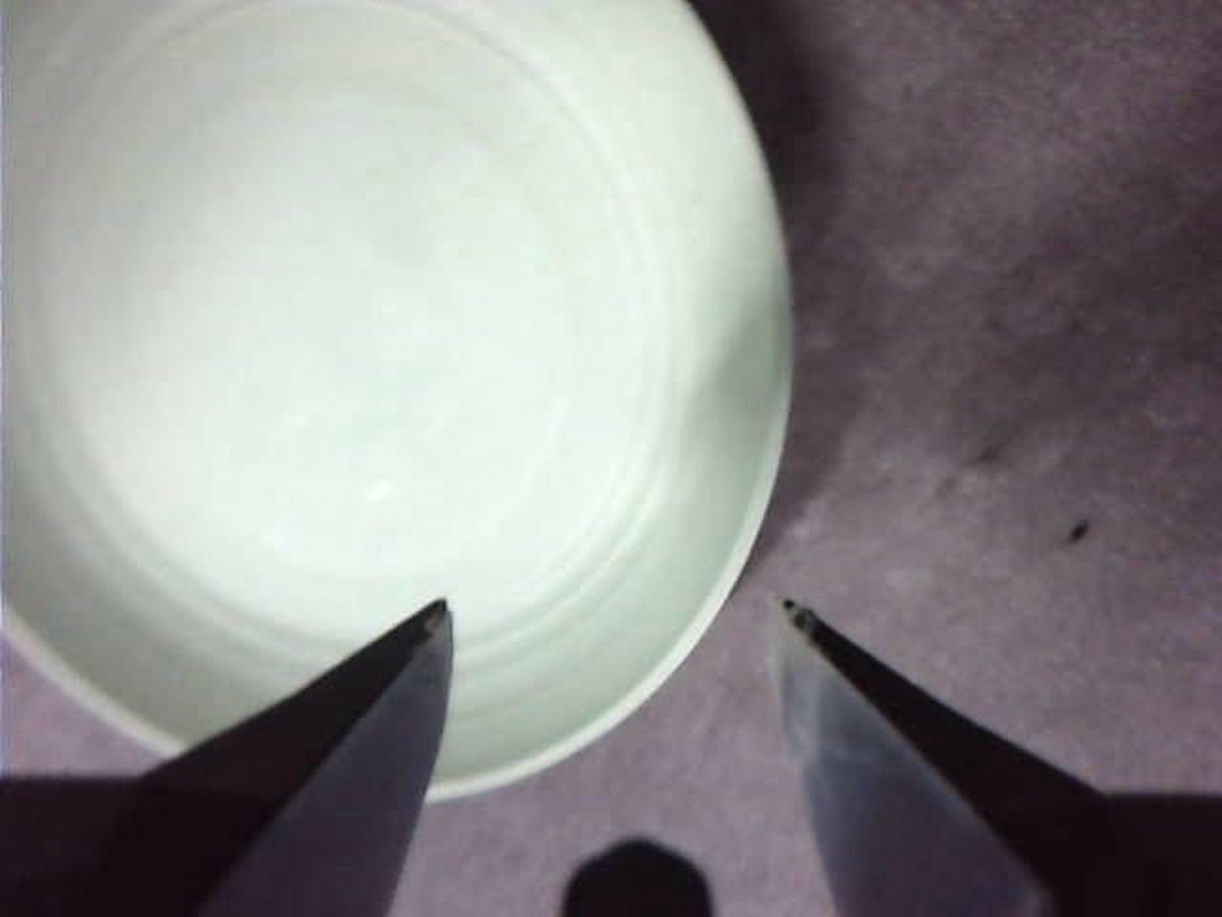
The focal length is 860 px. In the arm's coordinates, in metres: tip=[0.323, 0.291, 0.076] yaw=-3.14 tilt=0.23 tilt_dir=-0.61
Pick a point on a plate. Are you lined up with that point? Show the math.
Plate: pixel (396, 310)
Where the gripper would land: (669, 520)
Offset right in the picture ≈ -0.063 m
Offset up in the picture ≈ 0.042 m
Picture right, in the arm's axes = (cos(yaw), sin(yaw)) = (cos(-3.14), sin(-3.14)) = (-1.000, -0.002)
Picture up, in the arm's axes = (-sin(yaw), cos(yaw)) = (0.002, -1.000)
Move = offset right * picture right + offset up * picture up = -0.063 * (-1.000, -0.002) + 0.042 * (0.002, -1.000) = (0.063, -0.042) m
New position = tip + move = (0.323, 0.291) + (0.063, -0.042) = (0.386, 0.249) m
Distance to move = sqrt(0.063^2 + (-0.042)^2) = 0.076 m
Lined up (within 0.02 m)? 0.076 >= 0.02, so no
